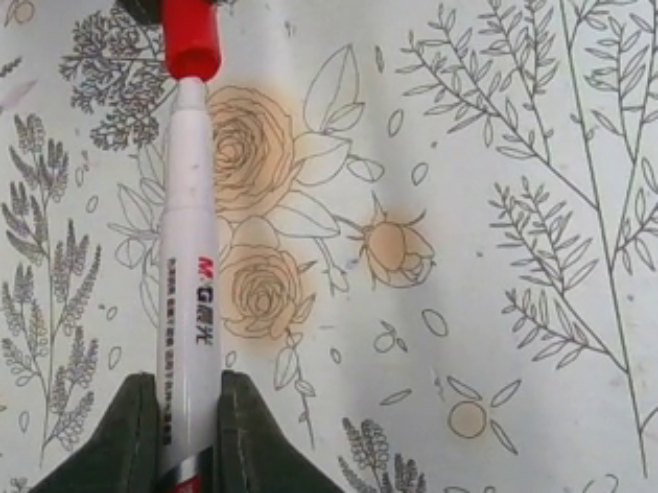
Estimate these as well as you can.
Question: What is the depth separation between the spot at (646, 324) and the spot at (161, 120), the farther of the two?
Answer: The spot at (161, 120) is farther by 0.04 m.

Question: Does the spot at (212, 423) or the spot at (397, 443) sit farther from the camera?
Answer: The spot at (397, 443), I'd say.

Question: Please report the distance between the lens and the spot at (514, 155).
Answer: I'd estimate 0.22 m.

